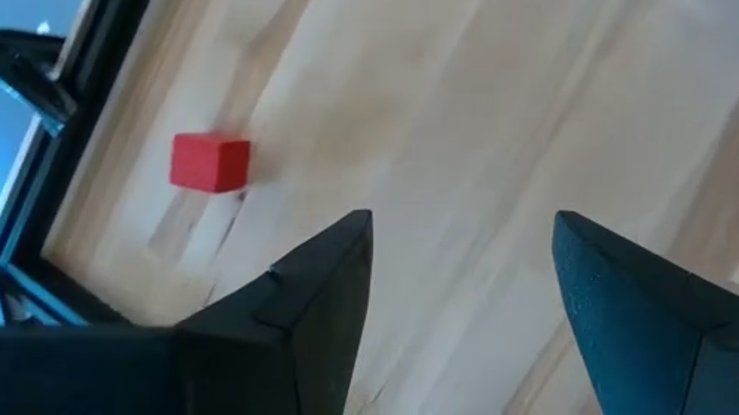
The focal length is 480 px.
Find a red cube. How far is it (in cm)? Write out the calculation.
Pixel: (211, 162)
Edge pixels: (172, 157), (248, 167)
Apparent span = √((248 - 172)² + (167 - 157)²) = 77 px
Physical span ≈ 4.1 cm
Distance = focal length × physical span / apparent span = 480 × 4.1 / 77 = 25.6 cm
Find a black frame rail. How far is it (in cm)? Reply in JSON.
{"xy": [82, 73], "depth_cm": 29.1}
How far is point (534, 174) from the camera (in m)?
0.26
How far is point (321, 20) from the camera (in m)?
0.27
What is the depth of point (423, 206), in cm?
26.9
